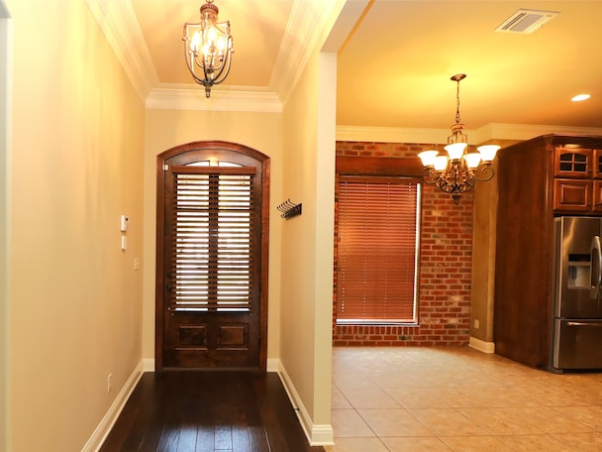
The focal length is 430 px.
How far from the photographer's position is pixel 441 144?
5.70 meters

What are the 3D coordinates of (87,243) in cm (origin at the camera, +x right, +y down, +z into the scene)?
(-127, 10, 254)

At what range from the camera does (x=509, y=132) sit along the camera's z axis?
542 cm

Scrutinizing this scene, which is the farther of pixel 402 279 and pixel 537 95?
pixel 402 279

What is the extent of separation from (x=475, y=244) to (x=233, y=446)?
422 centimetres

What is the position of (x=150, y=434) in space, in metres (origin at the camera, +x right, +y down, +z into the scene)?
(-1.04, 1.44, 2.95)

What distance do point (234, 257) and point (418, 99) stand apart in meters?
2.54

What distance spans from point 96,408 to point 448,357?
392 cm

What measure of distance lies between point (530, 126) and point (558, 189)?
1138 mm

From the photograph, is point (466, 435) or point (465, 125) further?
point (465, 125)

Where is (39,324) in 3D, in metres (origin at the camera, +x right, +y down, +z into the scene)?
(-1.16, 0.44, 1.89)

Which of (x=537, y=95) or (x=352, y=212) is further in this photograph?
(x=352, y=212)

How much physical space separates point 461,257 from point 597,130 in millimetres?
2356

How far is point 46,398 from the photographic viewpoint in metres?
1.99

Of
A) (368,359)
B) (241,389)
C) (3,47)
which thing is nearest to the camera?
(3,47)

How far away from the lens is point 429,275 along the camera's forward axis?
570 cm

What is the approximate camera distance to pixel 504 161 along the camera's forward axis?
5.39 metres

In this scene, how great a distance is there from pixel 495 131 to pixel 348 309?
115 inches

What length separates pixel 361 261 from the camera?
5.62 meters

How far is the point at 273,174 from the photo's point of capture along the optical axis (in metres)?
4.54

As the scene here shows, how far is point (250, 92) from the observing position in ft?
14.5

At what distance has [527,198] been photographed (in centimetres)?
494

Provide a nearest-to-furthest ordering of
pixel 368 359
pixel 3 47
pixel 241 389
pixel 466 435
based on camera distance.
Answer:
pixel 3 47, pixel 466 435, pixel 241 389, pixel 368 359
